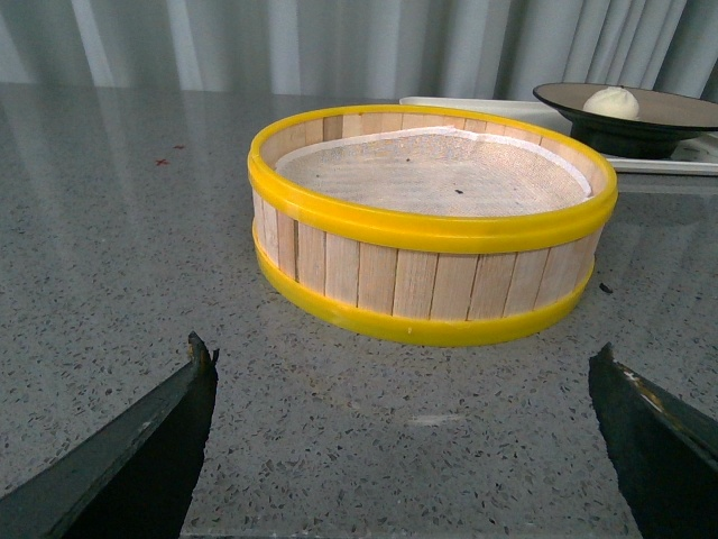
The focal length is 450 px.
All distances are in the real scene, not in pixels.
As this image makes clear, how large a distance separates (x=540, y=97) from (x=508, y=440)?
47.5 centimetres

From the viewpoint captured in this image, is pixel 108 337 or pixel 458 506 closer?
pixel 458 506

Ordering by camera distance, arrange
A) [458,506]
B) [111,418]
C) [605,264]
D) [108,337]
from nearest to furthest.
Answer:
[458,506]
[111,418]
[108,337]
[605,264]

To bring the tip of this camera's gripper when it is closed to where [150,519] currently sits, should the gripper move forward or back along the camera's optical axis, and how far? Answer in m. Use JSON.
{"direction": "back", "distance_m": 0.028}

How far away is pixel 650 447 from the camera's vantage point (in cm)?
8.1

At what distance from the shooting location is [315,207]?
0.20 metres

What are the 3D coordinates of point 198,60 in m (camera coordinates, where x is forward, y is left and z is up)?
(0.677, 0.245, 0.329)

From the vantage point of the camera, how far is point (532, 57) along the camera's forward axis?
69.6 cm

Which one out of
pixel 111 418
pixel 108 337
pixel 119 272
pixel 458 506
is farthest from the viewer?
pixel 119 272

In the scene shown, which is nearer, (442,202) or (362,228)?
(362,228)

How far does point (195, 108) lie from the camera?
0.64 metres

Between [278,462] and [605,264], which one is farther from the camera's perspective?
[605,264]

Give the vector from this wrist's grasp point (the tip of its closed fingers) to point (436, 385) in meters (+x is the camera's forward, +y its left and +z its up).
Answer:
(0.092, -0.025, -0.026)

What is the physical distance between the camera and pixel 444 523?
0.14 meters

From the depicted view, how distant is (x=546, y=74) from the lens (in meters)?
0.70

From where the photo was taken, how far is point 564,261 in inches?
8.25

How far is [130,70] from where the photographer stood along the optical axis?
2.289 feet

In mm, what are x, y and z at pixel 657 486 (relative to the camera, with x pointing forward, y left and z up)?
(79, -53, -38)

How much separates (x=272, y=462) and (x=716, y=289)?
0.919 ft

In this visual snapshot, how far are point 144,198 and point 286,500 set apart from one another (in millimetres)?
283

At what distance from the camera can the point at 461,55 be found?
69.6cm

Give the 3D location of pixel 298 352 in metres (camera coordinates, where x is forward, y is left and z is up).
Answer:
(0.209, 0.028, -0.035)

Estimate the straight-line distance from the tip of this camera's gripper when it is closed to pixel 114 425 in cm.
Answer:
5.7

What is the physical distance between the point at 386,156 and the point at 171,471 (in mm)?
316

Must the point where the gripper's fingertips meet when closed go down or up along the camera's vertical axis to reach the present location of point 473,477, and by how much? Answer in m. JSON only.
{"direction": "down", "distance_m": 0.049}

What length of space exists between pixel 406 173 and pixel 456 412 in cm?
20.7

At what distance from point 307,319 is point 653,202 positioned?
0.34m
